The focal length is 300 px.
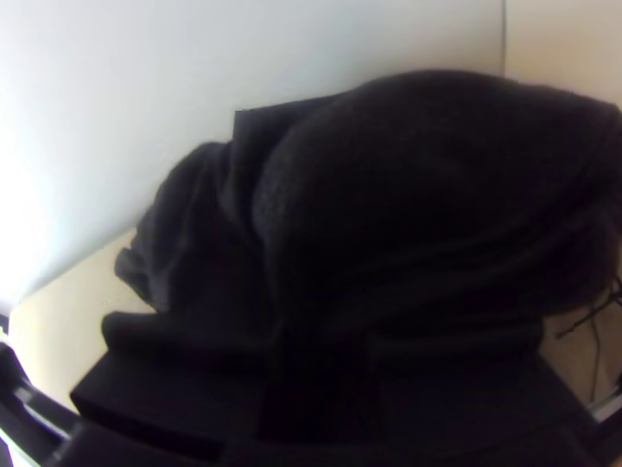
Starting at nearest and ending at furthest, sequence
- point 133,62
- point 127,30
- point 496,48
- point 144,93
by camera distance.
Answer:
point 127,30
point 133,62
point 144,93
point 496,48

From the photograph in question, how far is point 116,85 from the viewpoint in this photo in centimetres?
29.5

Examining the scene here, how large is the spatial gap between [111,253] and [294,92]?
14.55 inches

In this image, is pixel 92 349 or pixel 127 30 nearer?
pixel 127 30

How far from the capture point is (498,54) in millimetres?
383

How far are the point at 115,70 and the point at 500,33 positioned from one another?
60.0 cm

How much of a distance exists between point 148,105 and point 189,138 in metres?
0.089

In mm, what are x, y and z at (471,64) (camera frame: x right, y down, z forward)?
(278, -286, 397)

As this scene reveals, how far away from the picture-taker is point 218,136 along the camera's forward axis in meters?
0.423

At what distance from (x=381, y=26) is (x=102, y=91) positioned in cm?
39.4

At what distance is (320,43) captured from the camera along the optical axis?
33.0 centimetres

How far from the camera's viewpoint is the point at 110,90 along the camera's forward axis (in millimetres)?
297

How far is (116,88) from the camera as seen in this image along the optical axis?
0.982ft

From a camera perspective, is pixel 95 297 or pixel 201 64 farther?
pixel 95 297

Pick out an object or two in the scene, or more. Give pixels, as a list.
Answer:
- t-shirt (447, 191)

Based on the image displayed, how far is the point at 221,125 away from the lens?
407 millimetres

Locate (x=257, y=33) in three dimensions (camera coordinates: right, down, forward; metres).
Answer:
(-0.070, -0.241, 0.298)

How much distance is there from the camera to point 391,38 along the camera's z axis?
1.115 feet
